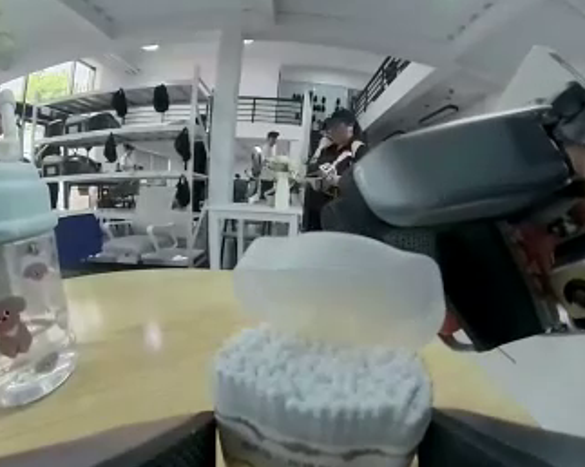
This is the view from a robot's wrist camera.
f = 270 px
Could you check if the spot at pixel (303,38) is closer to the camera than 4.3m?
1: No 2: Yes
2

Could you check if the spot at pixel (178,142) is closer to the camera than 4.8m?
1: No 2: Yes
2

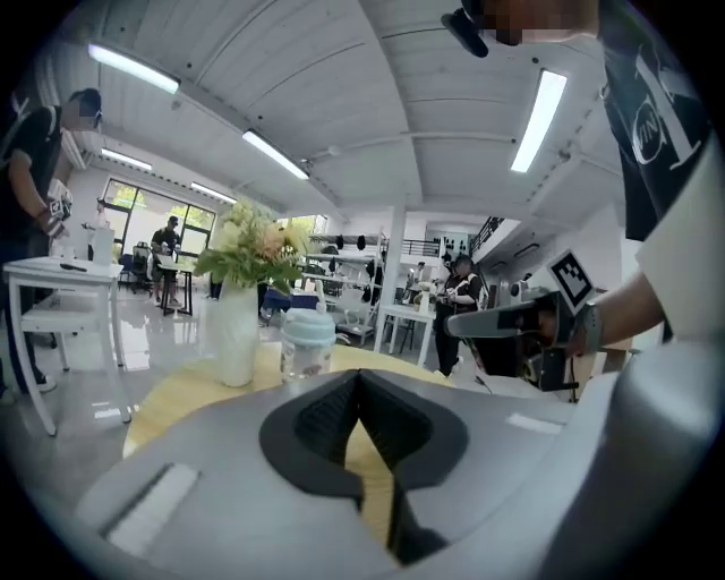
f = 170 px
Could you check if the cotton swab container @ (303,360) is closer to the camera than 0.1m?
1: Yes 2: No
2

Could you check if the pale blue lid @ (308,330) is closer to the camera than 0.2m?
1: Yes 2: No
2

